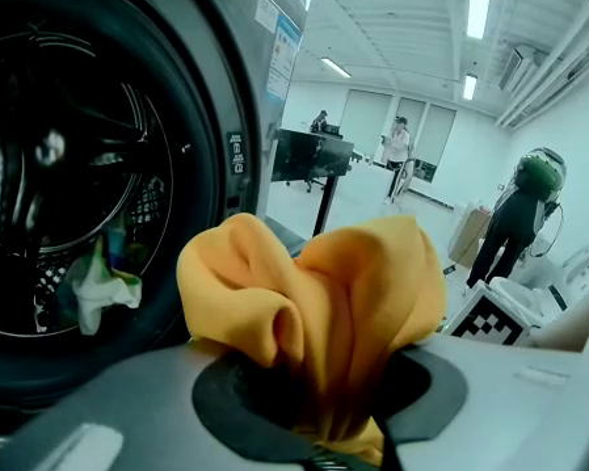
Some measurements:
Looking through the camera, the spot at pixel column 230, row 141 is about 21.6 centimeters away.
The spot at pixel column 373, row 171 appears at a camera distance of 272.0 centimeters.
Looking at the spot at pixel column 337, row 206 and the spot at pixel column 451, row 245, the camera sits closer to the spot at pixel column 451, row 245.
From where the picture was taken, the spot at pixel column 219, row 207 is about 25.5 centimeters away.
From the viewpoint of this photo, the spot at pixel column 201, row 194 is 22.4 centimeters away.
Measured from the camera, the spot at pixel column 247, row 91 is 18.6 centimeters away.
